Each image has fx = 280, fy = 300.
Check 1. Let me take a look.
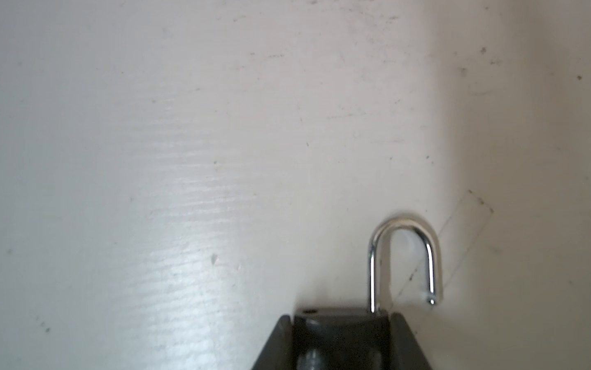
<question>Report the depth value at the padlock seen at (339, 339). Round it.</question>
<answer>About 8 cm</answer>
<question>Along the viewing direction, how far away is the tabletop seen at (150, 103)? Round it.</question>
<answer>About 13 cm</answer>
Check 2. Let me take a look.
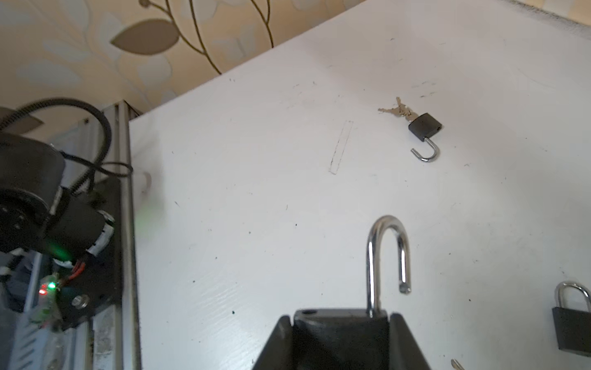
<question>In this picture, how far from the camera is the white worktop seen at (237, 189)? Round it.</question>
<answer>About 39 cm</answer>
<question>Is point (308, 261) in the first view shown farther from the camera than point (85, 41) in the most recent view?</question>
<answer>No</answer>
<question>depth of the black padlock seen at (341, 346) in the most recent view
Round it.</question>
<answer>About 8 cm</answer>
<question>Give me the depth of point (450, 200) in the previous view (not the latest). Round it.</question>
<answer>About 10 cm</answer>
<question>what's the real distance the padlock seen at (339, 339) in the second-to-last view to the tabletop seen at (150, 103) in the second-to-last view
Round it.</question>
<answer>About 11 cm</answer>
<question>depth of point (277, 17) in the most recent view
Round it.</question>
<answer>About 62 cm</answer>
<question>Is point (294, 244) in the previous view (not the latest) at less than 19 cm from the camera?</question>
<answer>Yes</answer>
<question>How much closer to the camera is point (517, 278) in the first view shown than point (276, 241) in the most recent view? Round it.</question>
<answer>24 cm</answer>
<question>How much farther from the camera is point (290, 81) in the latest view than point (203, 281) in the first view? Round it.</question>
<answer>39 cm</answer>
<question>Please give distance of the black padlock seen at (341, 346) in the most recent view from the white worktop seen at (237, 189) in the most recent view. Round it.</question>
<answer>About 33 cm</answer>
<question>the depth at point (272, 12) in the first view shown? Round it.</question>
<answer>About 12 cm</answer>
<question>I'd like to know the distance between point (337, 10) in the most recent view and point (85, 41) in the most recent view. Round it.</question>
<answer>About 50 cm</answer>
